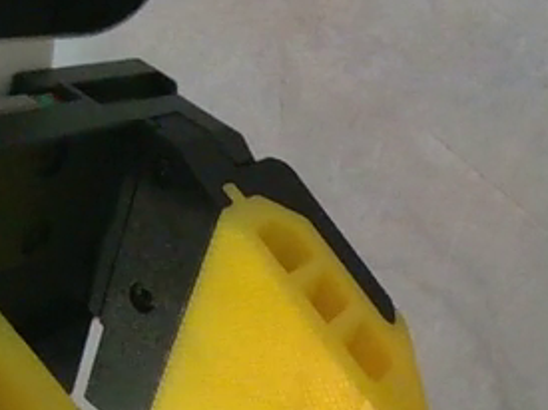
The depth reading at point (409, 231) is 12 in.
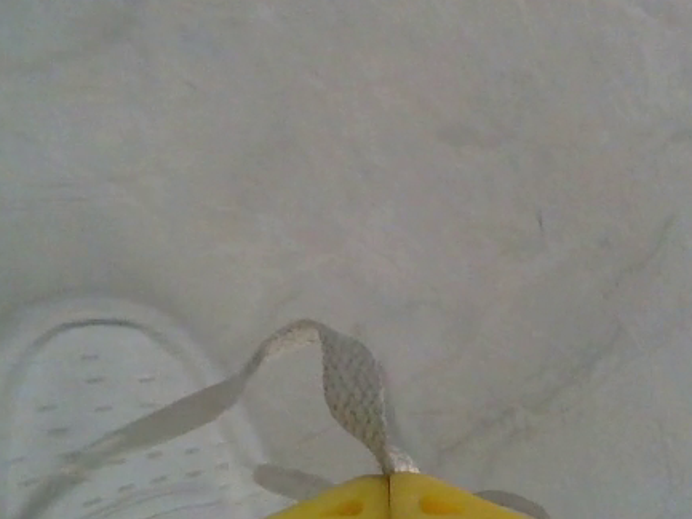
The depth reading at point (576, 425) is 14 in.
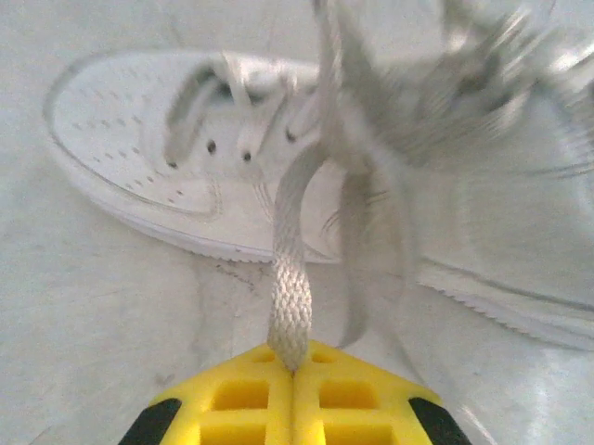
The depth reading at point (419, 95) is 3 in.
